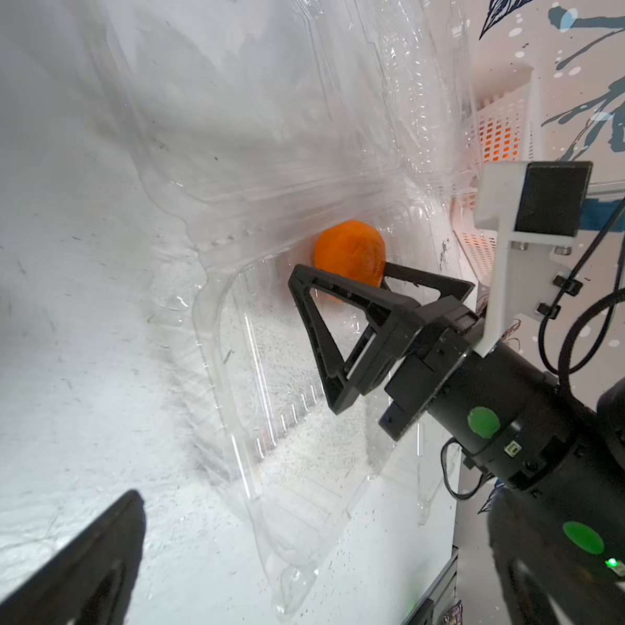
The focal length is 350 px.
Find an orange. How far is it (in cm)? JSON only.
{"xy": [350, 250], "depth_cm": 24.6}
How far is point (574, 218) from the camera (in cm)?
15.1
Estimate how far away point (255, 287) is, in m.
0.215
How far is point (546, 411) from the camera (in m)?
0.167
